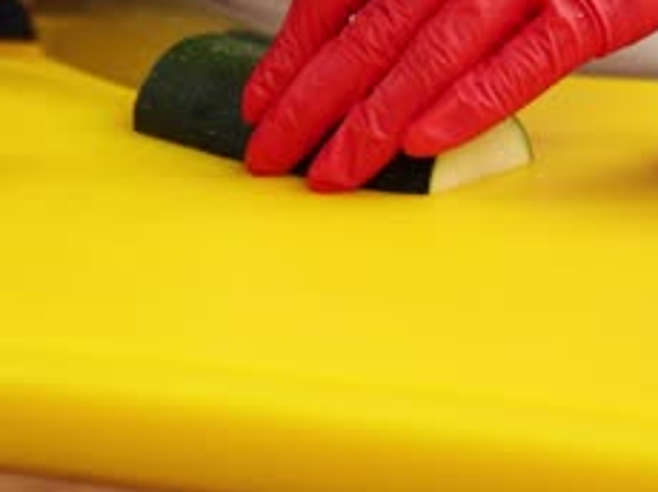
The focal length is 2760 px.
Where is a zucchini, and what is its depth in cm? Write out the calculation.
Pixel: (221, 127)
Opposite edges: (144, 81), (527, 161)
Size in the image = √((527 − 144)² + (161 − 81)²) = 391 px
Actual size ≈ 10.8 cm
Distance from the camera = focal length × actual size ÷ size in the image = 2760 × 10.8 ÷ 391 = 76.2 cm
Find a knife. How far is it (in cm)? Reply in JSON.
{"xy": [110, 12], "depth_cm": 86.5}
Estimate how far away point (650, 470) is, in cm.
57.5
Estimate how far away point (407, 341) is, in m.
0.614
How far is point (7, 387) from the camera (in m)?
0.606
